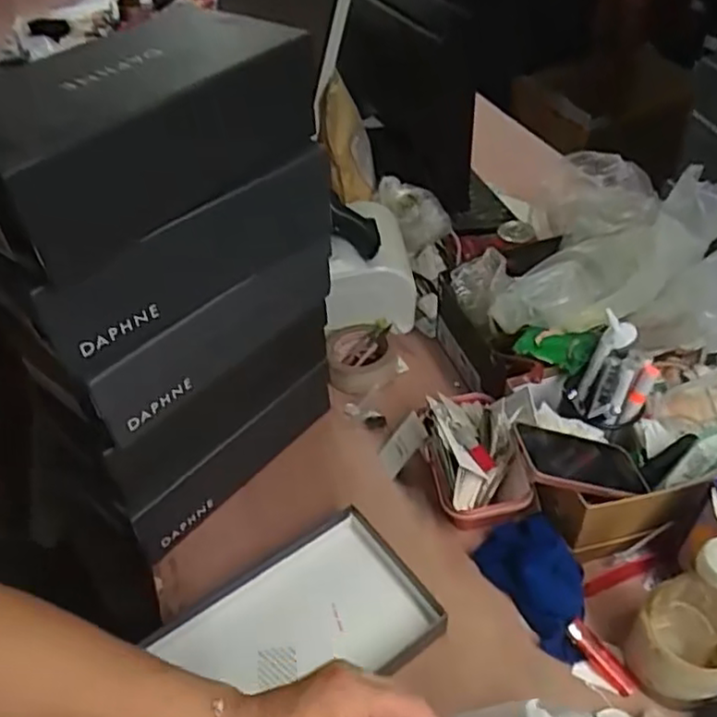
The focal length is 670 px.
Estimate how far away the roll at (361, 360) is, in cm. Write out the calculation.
Opposite edges: (326, 358), (398, 358)
Actual size across the line of sight ≈ 9.9 cm
Size in the image = 398 − 326 = 72 px
Depth = focal length × actual size / size in the image = 670 × 9.9 / 72 = 92.1 cm
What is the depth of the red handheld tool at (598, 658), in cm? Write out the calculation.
Opposite edges: (571, 623), (632, 695)
Actual size across the line of sight ≈ 8.9 cm
Size in the image = √((632 − 571)² + (695 − 623)²) = 94 px
Depth = focal length × actual size / size in the image = 670 × 8.9 / 94 = 63.4 cm
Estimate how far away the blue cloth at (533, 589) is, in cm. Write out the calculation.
Opposite edges: (485, 538), (582, 659)
Actual size across the line of sight ≈ 15.7 cm
Size in the image = √((582 − 485)² + (659 − 538)²) = 155 px
Depth = focal length × actual size / size in the image = 670 × 15.7 / 155 = 67.9 cm
